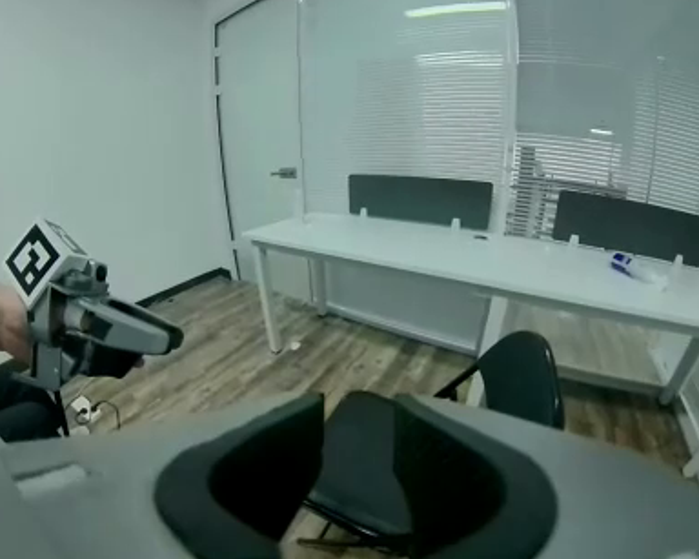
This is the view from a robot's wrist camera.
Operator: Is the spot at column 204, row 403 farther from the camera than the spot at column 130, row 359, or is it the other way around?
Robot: the spot at column 204, row 403
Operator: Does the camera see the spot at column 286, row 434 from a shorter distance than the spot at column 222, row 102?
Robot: yes
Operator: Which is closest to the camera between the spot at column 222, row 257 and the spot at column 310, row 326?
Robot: the spot at column 310, row 326
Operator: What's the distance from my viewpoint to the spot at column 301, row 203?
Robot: roughly 4.6 ft
